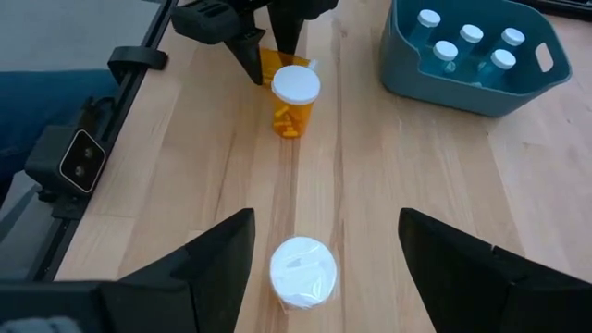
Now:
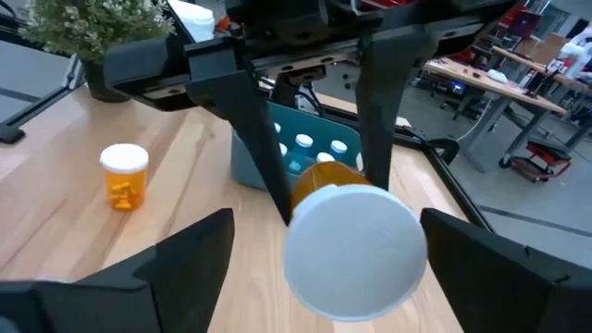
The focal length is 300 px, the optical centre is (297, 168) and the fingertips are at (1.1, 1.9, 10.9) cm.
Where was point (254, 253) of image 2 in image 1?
[429, 176]
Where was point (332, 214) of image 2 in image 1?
out of view
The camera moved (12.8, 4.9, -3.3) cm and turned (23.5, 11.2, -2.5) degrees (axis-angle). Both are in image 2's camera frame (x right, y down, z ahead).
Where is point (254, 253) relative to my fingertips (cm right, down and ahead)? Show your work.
In image 1: (429, 176)
Lens distortion: small
Without the rotation = (429, 176) rotated by (-23.5, -11.2, 2.5) degrees = (369, 308)
Parallax in x = 369 − 254 = 115 px
Pixels from centre = 369 − 297 = 72 px
Depth = (focal length × move right − pixels from centre × move ahead) ÷ parallax = (300 × 12.8 − 72 × (-3.3)) ÷ 115 = (3840 − (-237.6)) ÷ 115 = 4077.6 ÷ 115 = 35.5 cm
Right of the camera ≈ -5.0 cm
Down from the camera ≈ 10.2 cm
Offset = (right, down, depth) − fingertips = (-5.0, 10.2, 35.5) − (1.1, 1.9, 10.9) = (-6.1, 8.3, 24.6) cm
Would closing now pinch that exact spot? no
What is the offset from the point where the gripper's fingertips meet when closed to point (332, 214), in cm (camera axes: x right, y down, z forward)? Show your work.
In image 1: out of view, so can't triangulate
Depth by eye ≈ 8.9 cm
Right of the camera = (x − centre x) × depth ÷ focal length = (332 − 297) × 8.9 ÷ 300 = 1.0 cm
Down from the camera = (y − centre y) × depth ÷ focal length = (214 − 168) × 8.9 ÷ 300 = 1.4 cm
Offset = (right, down, depth) − fingertips = (1.0, 1.4, 8.9) − (1.1, 1.9, 10.9) = (-0.1, -0.5, -2.0) cm
Would closing now pinch that exact spot? maybe
